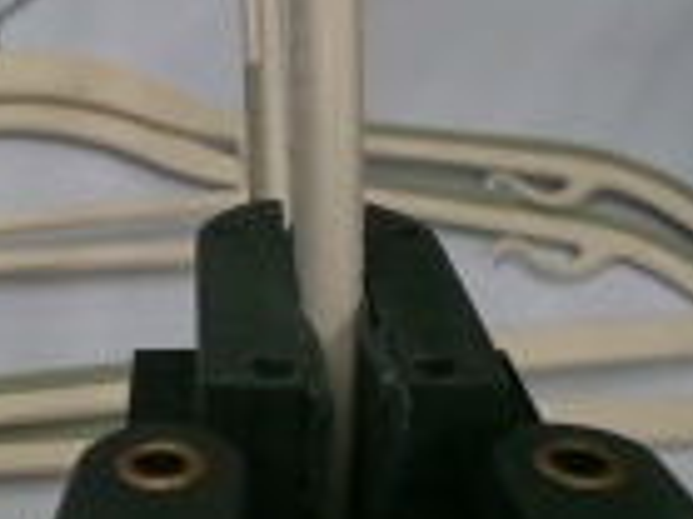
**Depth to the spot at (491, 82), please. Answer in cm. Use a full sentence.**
The scene depth at the spot at (491, 82) is 34.6 centimetres.

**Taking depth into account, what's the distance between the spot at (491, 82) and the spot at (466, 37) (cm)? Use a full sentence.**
The 3D distance between the spot at (491, 82) and the spot at (466, 37) comes to 2.2 centimetres.

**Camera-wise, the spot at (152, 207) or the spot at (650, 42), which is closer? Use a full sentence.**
Depth-wise, of the spot at (152, 207) and the spot at (650, 42), the nearer is the spot at (152, 207).

